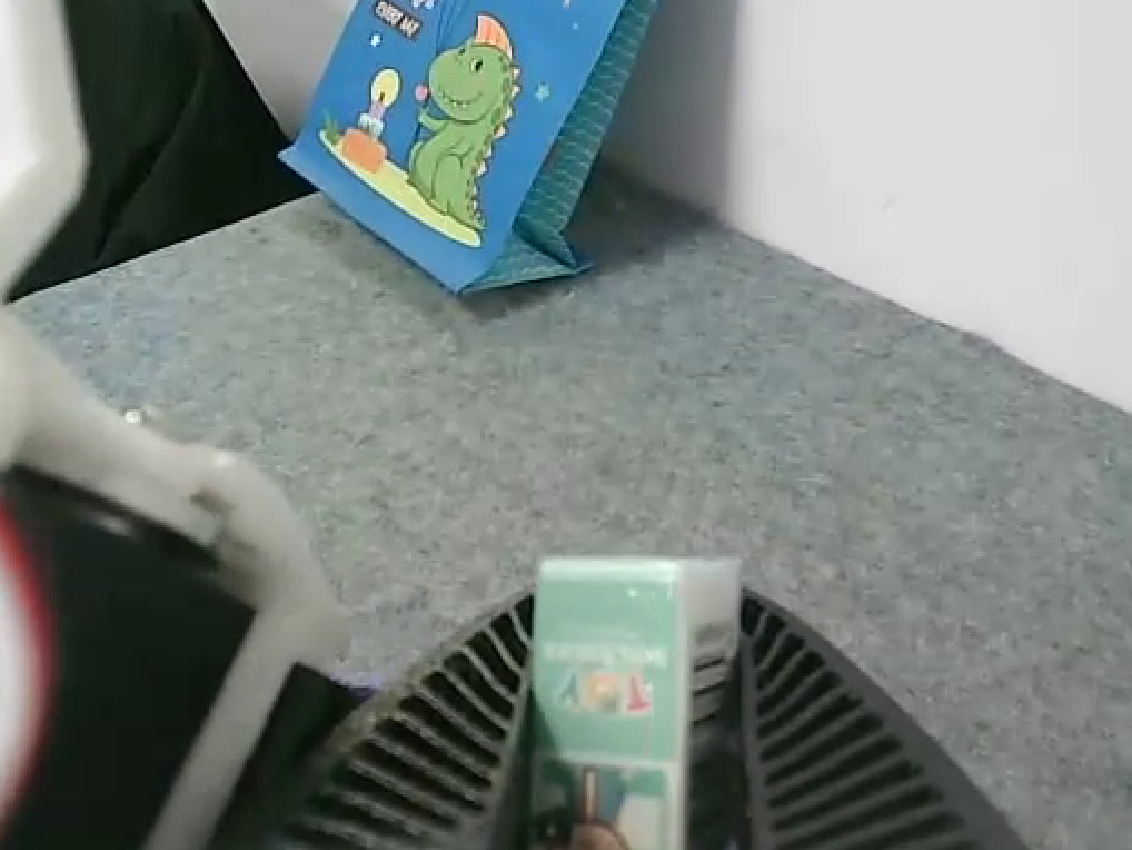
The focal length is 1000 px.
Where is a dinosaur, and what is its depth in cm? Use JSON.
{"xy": [472, 83], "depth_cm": 54.5}
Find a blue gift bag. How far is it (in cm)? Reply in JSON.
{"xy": [492, 38], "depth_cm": 53.9}
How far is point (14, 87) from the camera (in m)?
0.080
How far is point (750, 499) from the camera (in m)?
0.404
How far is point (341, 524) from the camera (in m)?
0.394
